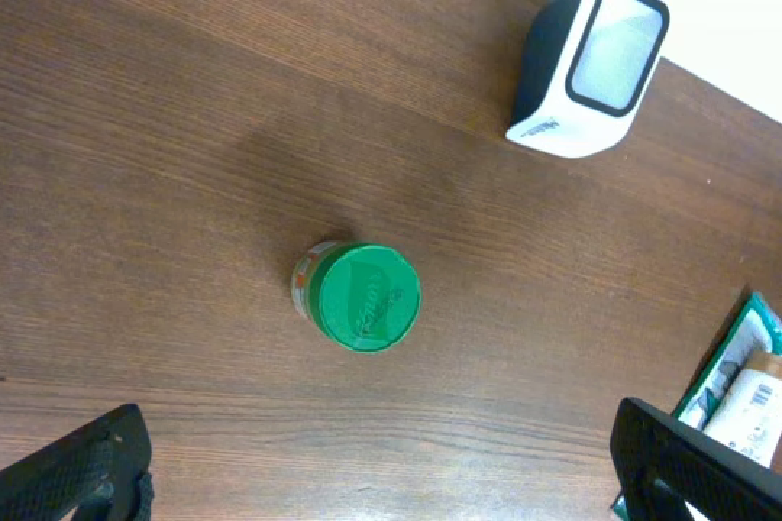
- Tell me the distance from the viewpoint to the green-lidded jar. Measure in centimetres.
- 27.6 cm
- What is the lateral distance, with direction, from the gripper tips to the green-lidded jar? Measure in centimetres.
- left 1.6 cm
